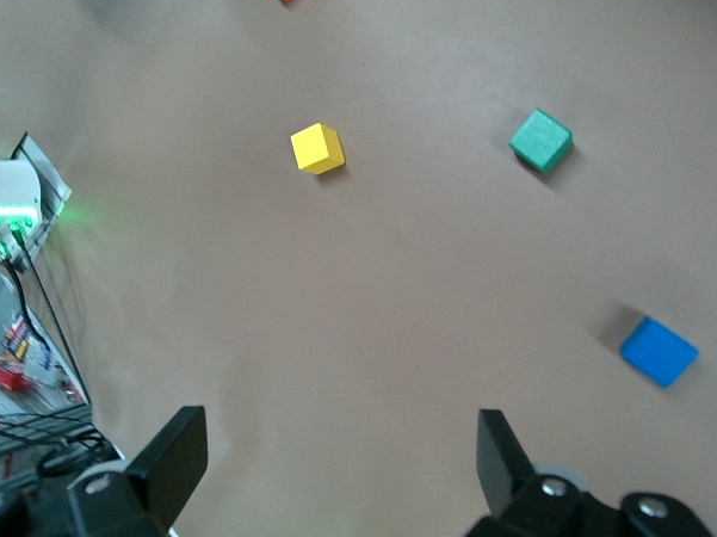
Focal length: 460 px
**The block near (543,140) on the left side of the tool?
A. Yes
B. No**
B.

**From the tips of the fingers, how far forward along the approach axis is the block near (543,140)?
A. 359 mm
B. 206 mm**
A.

